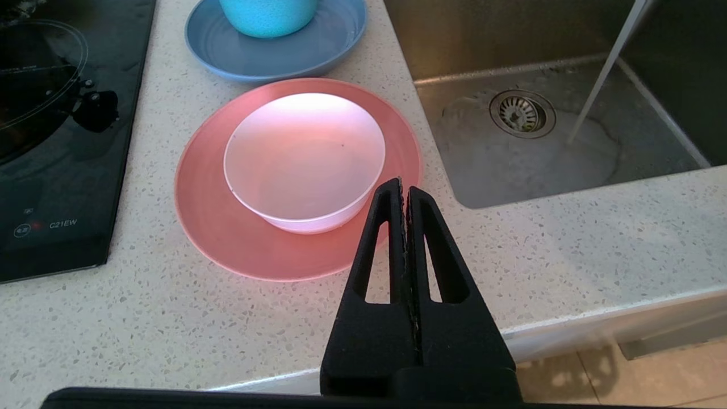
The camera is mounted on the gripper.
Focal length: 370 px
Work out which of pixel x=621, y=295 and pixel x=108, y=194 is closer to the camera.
Pixel x=621, y=295.
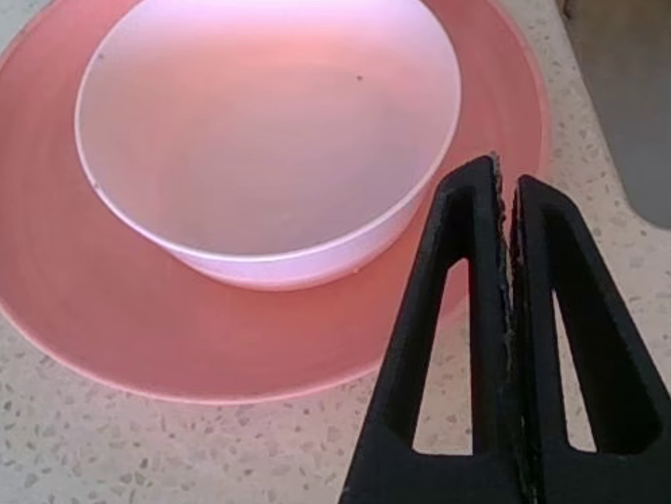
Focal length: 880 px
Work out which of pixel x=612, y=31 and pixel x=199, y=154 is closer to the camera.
Pixel x=199, y=154.
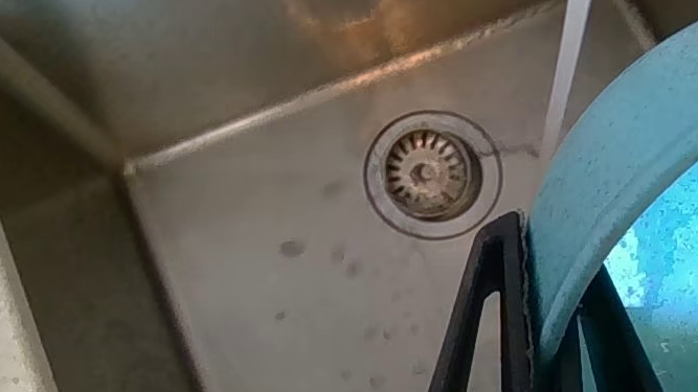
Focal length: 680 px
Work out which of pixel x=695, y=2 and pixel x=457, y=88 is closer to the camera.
Pixel x=695, y=2.
